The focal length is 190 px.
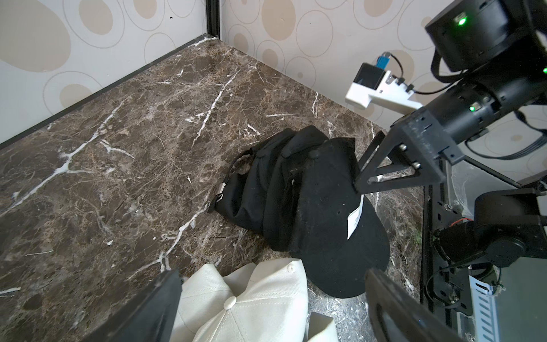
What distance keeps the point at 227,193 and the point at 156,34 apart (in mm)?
454

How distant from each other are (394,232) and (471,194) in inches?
11.12

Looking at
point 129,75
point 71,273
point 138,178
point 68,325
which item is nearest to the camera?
point 68,325

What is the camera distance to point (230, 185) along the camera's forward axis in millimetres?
325

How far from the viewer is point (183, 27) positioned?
0.546 metres

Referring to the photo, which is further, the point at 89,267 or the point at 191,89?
the point at 191,89

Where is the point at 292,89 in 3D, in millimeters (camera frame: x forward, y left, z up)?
(533, -58, 211)

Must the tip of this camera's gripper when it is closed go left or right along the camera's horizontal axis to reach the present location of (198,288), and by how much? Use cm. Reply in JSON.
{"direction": "left", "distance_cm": 8.3}

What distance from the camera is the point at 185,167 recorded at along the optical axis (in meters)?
0.352

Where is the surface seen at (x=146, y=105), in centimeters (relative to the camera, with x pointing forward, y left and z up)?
(40.5, 26.4, 12.8)

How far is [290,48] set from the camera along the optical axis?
578 millimetres

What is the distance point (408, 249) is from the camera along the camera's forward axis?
1.189 feet

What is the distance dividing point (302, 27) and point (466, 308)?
0.666 m

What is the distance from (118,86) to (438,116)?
22.46 inches

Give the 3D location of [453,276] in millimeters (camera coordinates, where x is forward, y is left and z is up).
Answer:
(339, -325, -178)

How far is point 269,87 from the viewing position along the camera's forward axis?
52.0cm

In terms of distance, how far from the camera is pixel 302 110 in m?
0.498

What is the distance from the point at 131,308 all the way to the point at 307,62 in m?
0.644

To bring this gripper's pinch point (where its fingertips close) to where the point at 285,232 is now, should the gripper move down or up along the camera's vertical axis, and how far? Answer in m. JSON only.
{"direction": "down", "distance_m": 0.034}

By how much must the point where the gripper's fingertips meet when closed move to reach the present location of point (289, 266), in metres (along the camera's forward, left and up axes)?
(0.123, -0.021, -0.053)

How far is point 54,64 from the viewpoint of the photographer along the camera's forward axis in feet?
1.143

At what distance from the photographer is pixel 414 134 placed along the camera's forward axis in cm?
18.9

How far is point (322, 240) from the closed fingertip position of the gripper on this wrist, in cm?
16.9

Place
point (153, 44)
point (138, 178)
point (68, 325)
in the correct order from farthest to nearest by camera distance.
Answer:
point (153, 44) → point (138, 178) → point (68, 325)

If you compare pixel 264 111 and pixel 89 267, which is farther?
pixel 264 111

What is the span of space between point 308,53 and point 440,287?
59.1 centimetres

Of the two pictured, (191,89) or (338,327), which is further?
(191,89)
